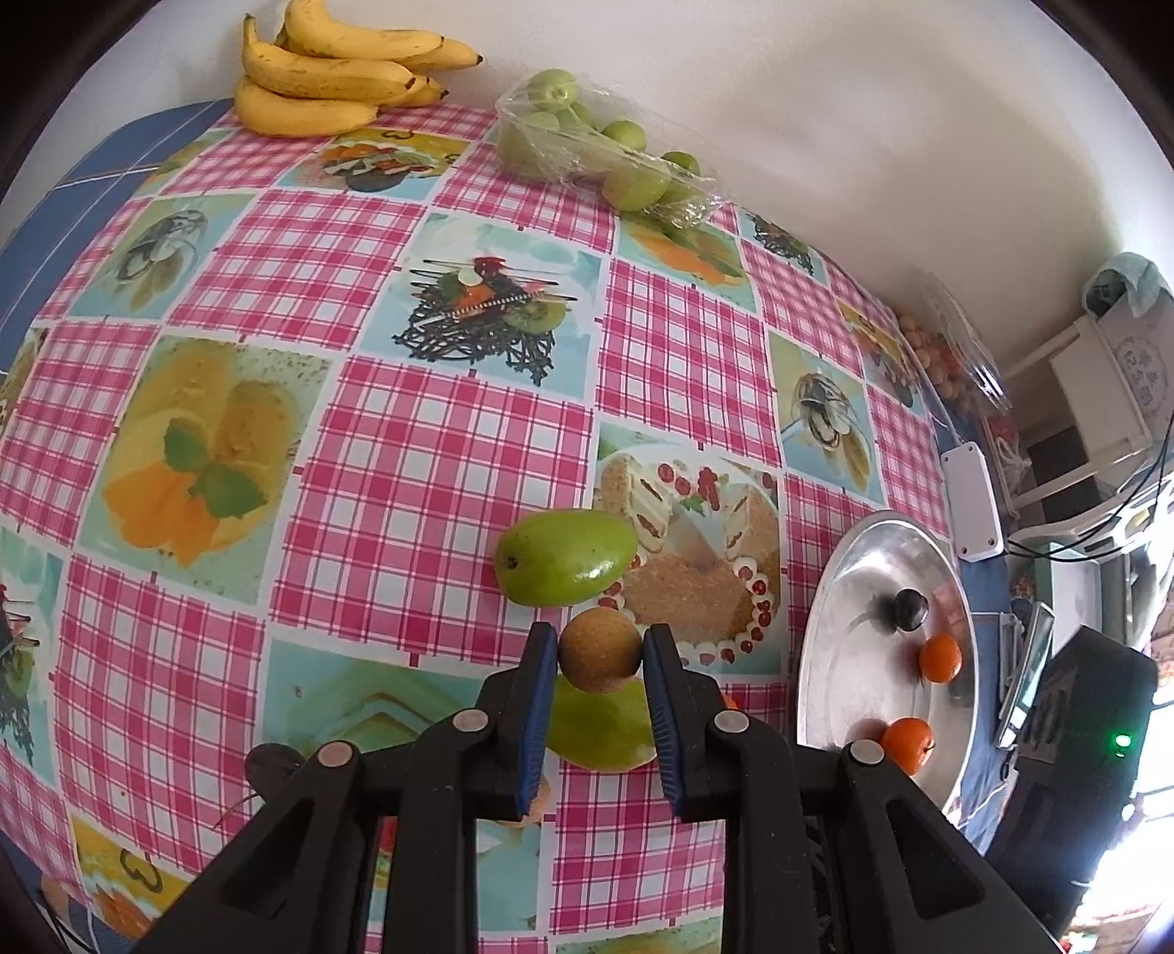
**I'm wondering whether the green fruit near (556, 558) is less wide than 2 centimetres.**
No

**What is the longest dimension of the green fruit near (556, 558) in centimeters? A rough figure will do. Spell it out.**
Five centimetres

